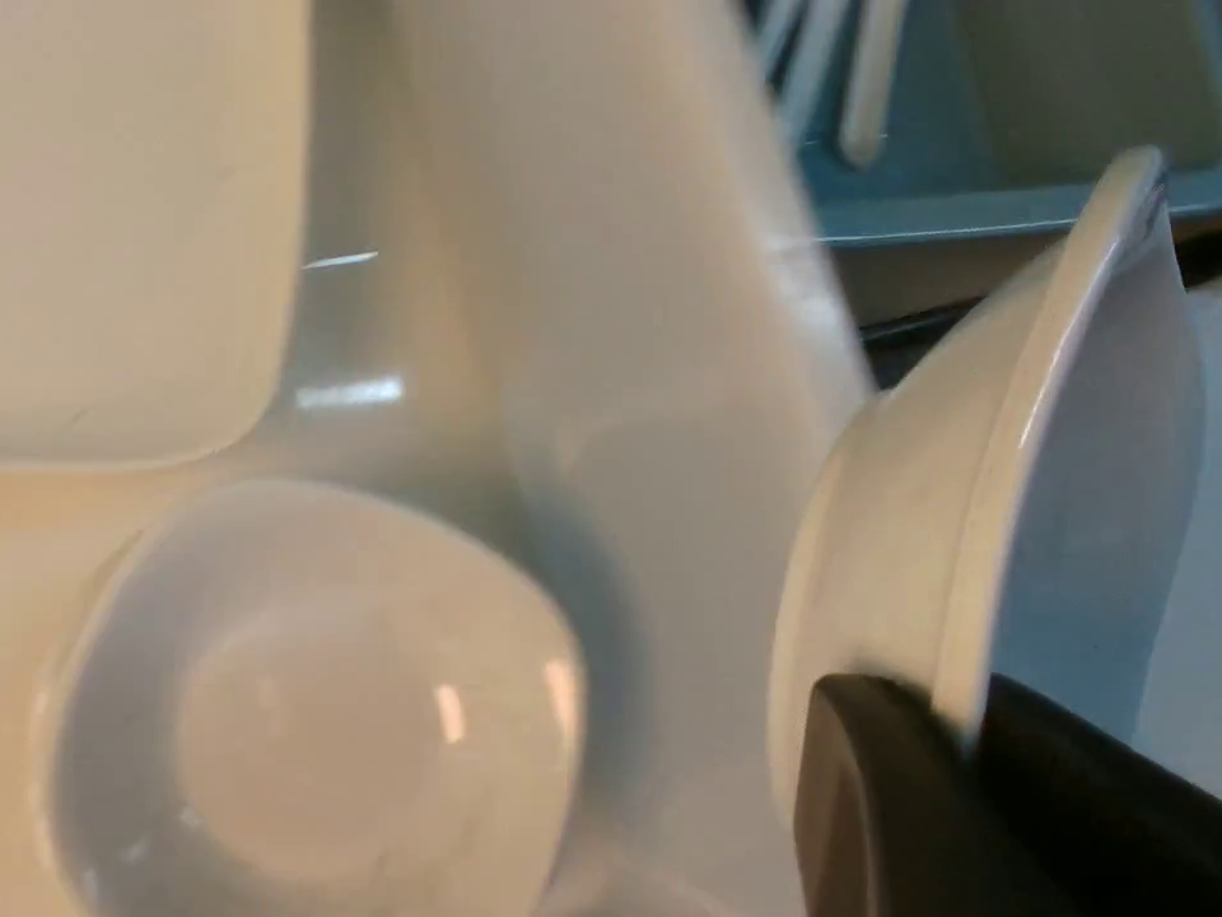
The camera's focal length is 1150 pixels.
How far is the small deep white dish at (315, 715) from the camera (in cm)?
26.7
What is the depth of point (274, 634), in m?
0.28
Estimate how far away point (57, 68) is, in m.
0.32
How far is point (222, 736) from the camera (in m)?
0.28
